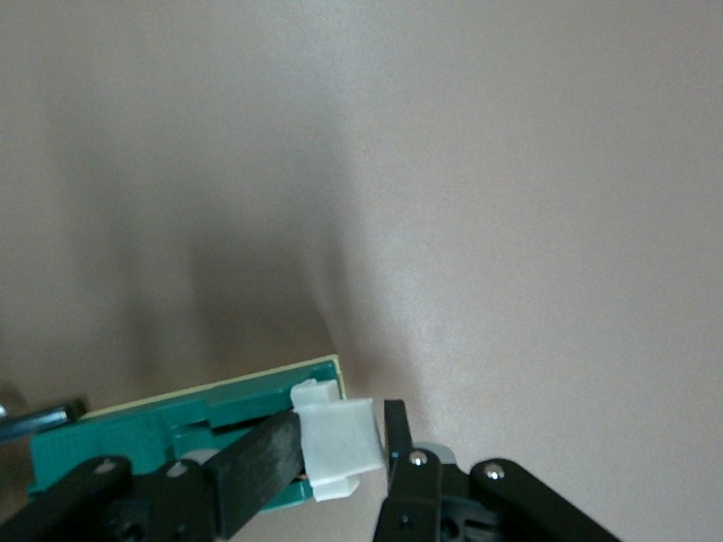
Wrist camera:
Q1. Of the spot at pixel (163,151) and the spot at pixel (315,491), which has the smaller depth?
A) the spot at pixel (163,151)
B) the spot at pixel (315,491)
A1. B)

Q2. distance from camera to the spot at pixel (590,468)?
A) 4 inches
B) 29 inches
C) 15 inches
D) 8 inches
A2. D)

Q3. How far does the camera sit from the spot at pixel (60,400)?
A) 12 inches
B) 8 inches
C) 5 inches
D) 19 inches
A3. B)

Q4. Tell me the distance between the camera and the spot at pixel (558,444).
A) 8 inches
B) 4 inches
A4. A)

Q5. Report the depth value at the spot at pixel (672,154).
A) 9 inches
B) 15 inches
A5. A)

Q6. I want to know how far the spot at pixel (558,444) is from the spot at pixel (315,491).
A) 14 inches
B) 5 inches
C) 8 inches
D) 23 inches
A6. B)

